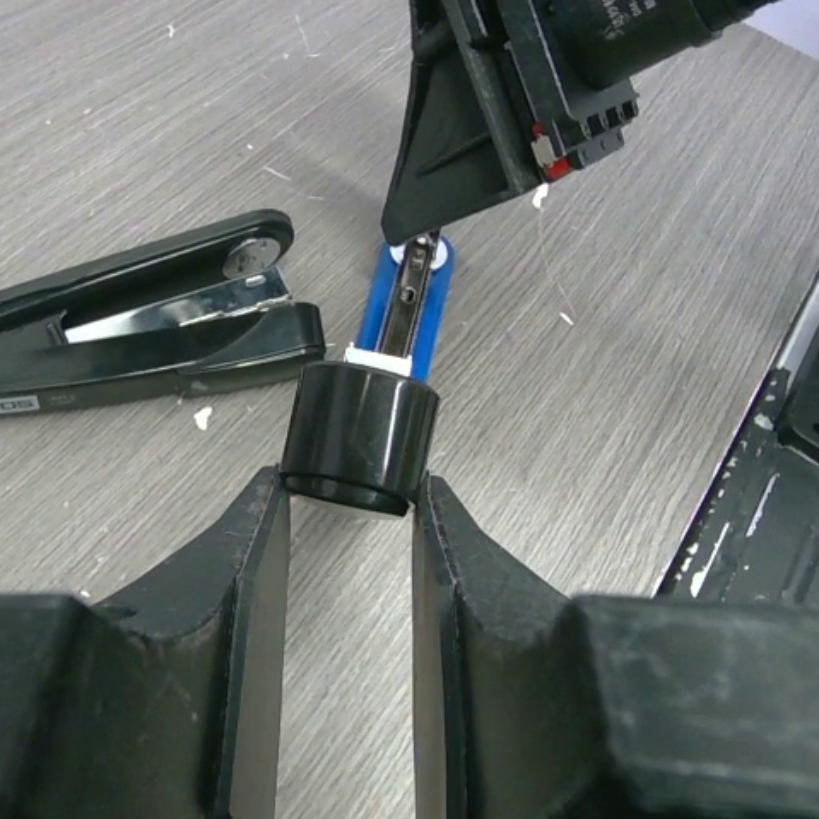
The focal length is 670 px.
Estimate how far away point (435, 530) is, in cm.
10.9
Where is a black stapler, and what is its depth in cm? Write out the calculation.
Location: (187, 315)
Edges: (98, 260), (140, 399)
Apparent size = sqrt((140 - 98)^2 + (399 - 260)^2) = 145 px
Actual size: about 5.8 cm
Distance from the camera = focal length * actual size / apparent size = 670 * 5.8 / 145 = 26.8 cm
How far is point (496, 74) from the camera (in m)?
0.23
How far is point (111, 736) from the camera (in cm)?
3.0
